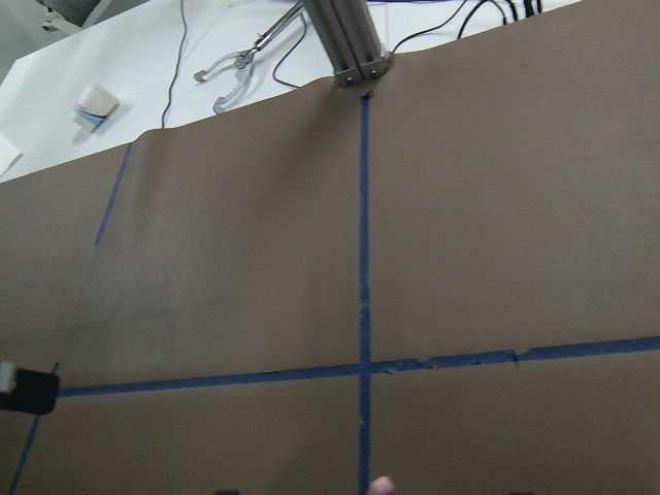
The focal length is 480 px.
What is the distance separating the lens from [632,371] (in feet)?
1.13

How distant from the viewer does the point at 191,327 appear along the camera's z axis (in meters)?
0.53

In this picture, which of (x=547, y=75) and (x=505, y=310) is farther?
(x=547, y=75)

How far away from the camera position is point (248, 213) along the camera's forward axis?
581mm

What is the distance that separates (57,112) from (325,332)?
106.3cm

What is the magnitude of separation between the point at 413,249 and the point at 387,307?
0.07 meters

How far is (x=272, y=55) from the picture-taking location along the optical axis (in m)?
0.93

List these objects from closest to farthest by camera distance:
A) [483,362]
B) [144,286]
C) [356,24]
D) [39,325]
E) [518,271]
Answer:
[483,362]
[518,271]
[356,24]
[144,286]
[39,325]

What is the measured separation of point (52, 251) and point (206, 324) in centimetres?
34.2

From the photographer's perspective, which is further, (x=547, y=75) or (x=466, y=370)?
(x=547, y=75)

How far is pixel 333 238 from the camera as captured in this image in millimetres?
512

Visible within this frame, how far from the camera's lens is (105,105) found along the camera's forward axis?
3.420 ft

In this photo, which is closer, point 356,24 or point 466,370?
point 466,370

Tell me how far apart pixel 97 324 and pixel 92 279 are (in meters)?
0.08

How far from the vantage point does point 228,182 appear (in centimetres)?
62.5

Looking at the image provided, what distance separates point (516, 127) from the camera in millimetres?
490

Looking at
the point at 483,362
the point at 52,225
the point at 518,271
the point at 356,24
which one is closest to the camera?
the point at 483,362

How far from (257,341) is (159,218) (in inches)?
10.34

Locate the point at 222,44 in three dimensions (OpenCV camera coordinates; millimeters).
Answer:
(-234, -431, 1021)

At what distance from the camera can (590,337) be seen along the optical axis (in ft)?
1.20

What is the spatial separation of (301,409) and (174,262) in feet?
0.87

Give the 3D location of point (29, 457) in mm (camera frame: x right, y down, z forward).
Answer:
(-337, 236, 529)

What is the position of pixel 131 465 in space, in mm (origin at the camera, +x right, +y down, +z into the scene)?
(-198, 218, 471)
